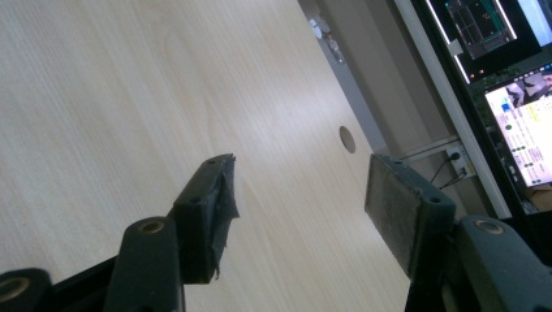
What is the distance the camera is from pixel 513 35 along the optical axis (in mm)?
1063

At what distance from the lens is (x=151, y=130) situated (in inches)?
8.37

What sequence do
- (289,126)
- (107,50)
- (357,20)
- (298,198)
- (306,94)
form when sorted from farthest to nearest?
1. (357,20)
2. (306,94)
3. (289,126)
4. (298,198)
5. (107,50)

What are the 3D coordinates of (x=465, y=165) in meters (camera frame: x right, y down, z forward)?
(1.108, 0.058, 1.641)

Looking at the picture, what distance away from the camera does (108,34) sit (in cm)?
21.4

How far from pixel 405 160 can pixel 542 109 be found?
0.831 metres

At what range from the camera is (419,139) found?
1.779 m

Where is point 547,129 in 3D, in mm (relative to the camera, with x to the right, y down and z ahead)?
(1018, -99, 1054)

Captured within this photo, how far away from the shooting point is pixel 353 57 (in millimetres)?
1894

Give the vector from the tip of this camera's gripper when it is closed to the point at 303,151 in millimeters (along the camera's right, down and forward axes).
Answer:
(28, -12, 253)

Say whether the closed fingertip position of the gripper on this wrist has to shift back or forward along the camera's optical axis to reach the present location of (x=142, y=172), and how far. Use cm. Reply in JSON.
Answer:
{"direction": "forward", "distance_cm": 8.4}

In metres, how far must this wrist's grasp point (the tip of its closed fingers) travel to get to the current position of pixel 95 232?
0.130

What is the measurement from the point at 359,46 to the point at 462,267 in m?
2.009

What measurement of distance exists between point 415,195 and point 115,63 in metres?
0.222

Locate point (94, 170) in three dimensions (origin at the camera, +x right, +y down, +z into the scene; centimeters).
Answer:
(-11.2, 0.9, 17.3)

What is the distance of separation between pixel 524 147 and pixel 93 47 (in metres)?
1.419

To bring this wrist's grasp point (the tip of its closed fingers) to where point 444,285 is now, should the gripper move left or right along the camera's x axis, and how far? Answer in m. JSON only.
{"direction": "right", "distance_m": 0.032}

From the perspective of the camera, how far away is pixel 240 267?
230 mm

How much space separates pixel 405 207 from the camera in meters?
0.075

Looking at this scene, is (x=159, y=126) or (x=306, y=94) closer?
(x=159, y=126)

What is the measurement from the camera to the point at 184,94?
24.9 centimetres

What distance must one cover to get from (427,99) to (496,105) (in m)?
0.608

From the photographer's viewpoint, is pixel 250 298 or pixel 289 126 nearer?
pixel 250 298

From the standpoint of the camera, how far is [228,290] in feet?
0.704

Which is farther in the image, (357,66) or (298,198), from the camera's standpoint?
(357,66)

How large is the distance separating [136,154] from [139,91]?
0.172ft

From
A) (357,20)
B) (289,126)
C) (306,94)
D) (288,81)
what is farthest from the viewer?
(357,20)
